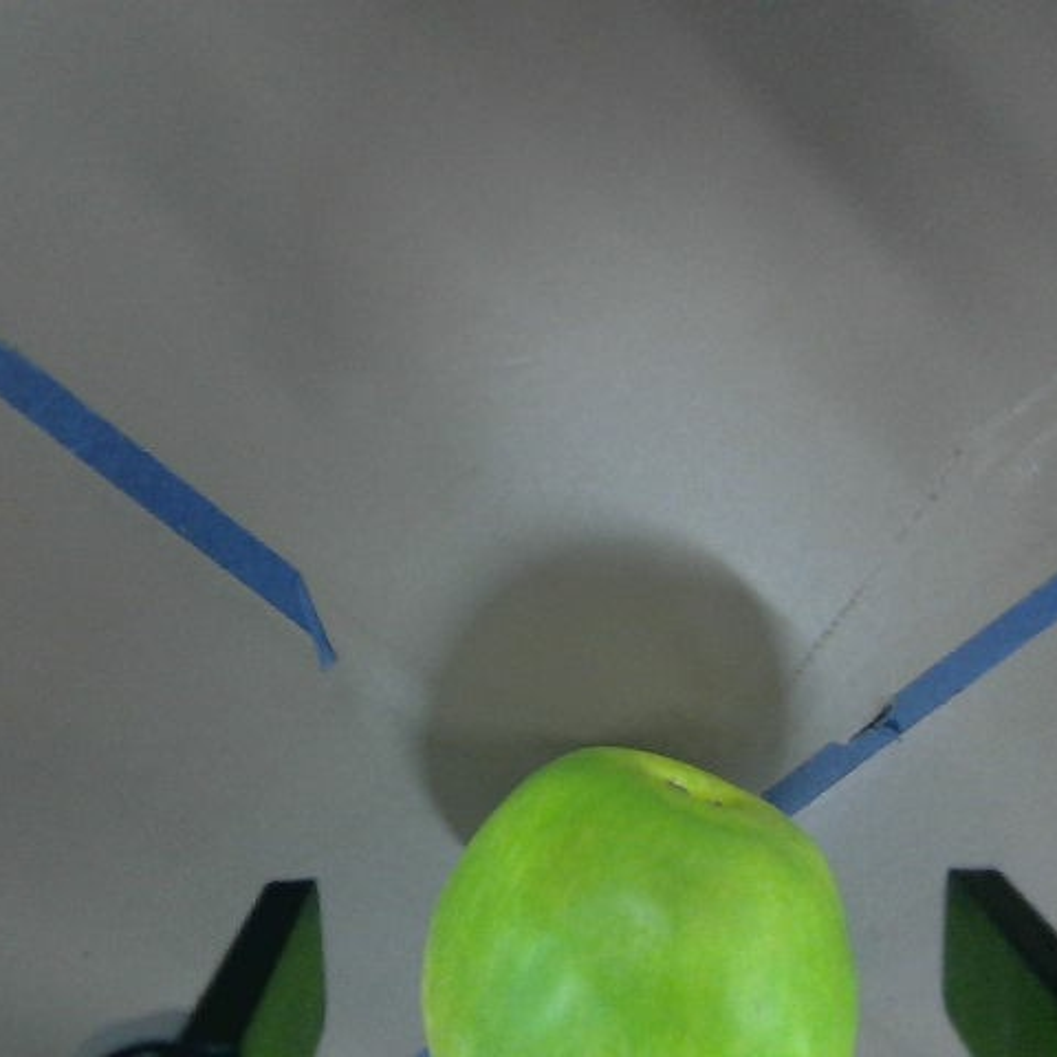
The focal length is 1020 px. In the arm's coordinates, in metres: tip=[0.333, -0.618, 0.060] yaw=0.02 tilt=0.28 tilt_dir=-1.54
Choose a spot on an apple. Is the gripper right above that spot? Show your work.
Apple: pixel (639, 908)
Where the gripper would land: (616, 810)
Gap right in the picture: about 0.003 m
Gap up in the picture: about -0.009 m
Picture right, in the arm's axes = (cos(yaw), sin(yaw)) = (cos(0.02), sin(0.02)) = (1.000, 0.020)
Picture up, in the arm's axes = (-sin(yaw), cos(yaw)) = (-0.020, 1.000)
Move = gap right * picture right + gap up * picture up = 0.003 * (1.000, 0.020) + (-0.009) * (-0.020, 1.000) = (0.003, -0.009) m
Goal = tip + move = (0.333, -0.618) + (0.003, -0.009) = (0.336, -0.627) m
Distance to move = sqrt(0.003^2 + (-0.009)^2) = 0.009 m
Lined up (within 0.02 m)? 0.009 < 0.02, so yes
